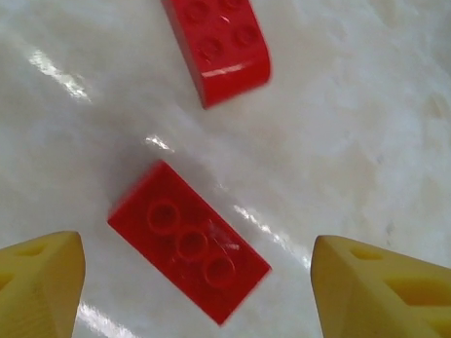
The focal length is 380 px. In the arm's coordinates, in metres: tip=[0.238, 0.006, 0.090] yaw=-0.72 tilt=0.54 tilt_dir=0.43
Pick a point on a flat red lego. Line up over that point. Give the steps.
Flat red lego: pixel (188, 242)
Where the gripper would land: (162, 205)
Offset right in the image ≈ 0.011 m
Offset up in the image ≈ -0.016 m
Image right, in the arm's axes = (cos(yaw), sin(yaw)) = (cos(-0.72), sin(-0.72)) = (0.752, -0.659)
Image up, in the arm's axes = (-sin(yaw), cos(yaw)) = (0.659, 0.752)
Move = offset right × image right + offset up × image up = 0.011 × (0.752, -0.659) + (-0.016) × (0.659, 0.752) = (-0.002, -0.019) m
New position = tip + move = (0.238, 0.006) + (-0.002, -0.019) = (0.236, -0.013) m
Distance to move = √((-0.002)² + (-0.019)²) = 0.019 m
Lined up before the move (within 0.02 m)? 0.019 < 0.02, so yes
